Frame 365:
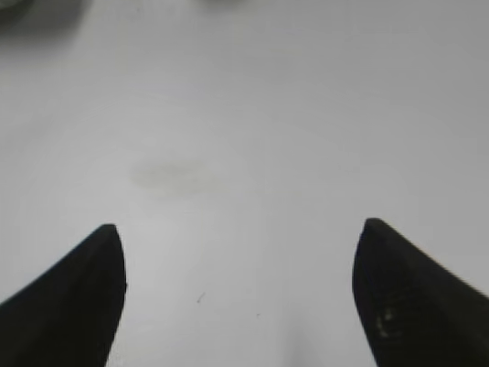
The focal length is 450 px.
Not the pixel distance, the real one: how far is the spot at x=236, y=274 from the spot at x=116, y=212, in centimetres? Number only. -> 9.5
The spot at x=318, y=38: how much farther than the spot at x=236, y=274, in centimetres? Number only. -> 5.4
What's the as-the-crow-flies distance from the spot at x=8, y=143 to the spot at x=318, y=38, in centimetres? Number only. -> 25.2
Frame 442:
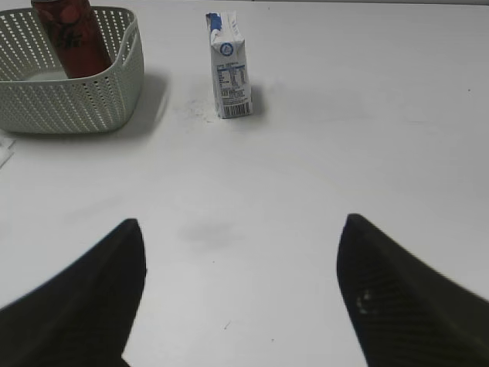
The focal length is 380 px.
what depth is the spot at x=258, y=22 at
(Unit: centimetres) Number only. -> 60.0
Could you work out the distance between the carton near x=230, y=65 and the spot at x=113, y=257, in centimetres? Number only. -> 34.8
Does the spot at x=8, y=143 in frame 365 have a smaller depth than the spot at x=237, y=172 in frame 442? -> yes
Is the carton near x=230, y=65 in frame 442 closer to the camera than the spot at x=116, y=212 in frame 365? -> no
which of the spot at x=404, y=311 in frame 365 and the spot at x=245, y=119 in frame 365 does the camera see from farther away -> spot at x=245, y=119 in frame 365
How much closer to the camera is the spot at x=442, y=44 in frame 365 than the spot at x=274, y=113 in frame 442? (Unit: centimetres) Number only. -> 12.2
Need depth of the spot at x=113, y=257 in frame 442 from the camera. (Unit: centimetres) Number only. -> 9.3
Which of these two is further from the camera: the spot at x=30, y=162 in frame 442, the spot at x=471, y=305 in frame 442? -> spot at x=30, y=162 in frame 442
